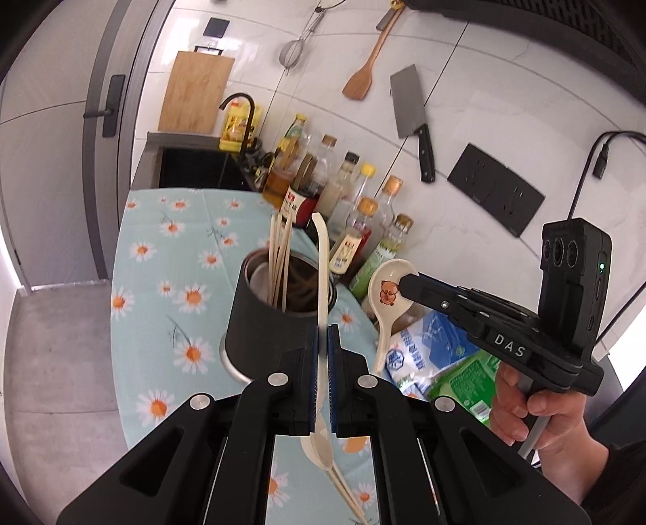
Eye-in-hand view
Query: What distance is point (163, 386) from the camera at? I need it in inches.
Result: 9.8 inches
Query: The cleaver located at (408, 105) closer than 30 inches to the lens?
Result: yes
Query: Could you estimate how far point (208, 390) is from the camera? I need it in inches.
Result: 10.9 inches
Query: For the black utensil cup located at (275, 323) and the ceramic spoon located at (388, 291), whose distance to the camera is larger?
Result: the black utensil cup
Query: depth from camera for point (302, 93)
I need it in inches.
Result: 29.7 inches
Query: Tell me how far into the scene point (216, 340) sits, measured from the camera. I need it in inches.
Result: 13.3 inches
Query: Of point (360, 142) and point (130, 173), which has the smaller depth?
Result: point (360, 142)
